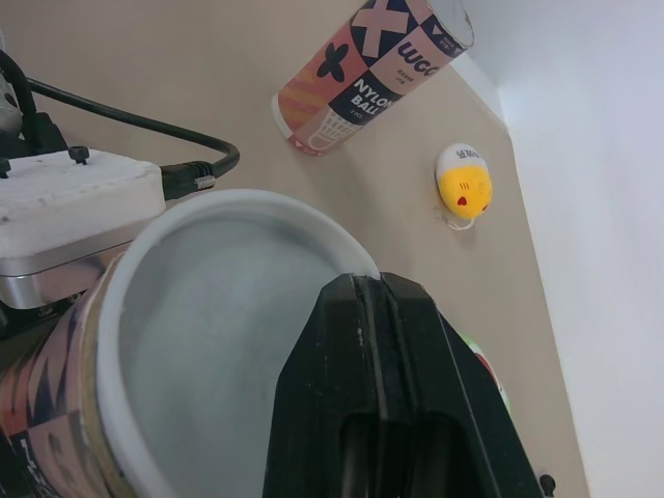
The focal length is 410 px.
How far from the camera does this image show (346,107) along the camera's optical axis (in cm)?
30.0

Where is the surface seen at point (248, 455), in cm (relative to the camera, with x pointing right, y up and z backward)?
(-1.9, -4.6, -9.0)

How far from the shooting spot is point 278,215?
0.101m

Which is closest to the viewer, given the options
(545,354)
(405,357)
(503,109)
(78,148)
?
(405,357)

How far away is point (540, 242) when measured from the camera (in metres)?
0.659

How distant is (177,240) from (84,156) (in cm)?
6.7

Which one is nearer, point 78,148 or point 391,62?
point 78,148

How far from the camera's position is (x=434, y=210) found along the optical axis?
461 mm

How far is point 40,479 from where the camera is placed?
0.098 metres

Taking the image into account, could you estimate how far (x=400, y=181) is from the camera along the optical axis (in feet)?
1.426

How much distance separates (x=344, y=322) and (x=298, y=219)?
40mm

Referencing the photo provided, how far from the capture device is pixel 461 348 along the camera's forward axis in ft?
0.223

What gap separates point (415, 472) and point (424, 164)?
0.456 m

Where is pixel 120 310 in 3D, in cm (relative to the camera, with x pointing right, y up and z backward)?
(-3.4, -1.0, -6.5)

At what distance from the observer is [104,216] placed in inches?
4.45

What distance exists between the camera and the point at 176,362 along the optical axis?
0.282 feet

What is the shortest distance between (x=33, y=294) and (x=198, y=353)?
0.052m

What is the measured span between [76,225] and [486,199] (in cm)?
43.4

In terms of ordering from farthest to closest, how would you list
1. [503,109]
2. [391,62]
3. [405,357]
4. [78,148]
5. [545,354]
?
[503,109] > [545,354] > [391,62] > [78,148] > [405,357]

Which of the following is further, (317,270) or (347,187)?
(347,187)

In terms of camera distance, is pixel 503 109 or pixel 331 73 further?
pixel 503 109

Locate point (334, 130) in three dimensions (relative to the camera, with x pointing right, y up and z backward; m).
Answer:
(0.001, 0.093, -0.320)

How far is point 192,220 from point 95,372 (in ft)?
0.116
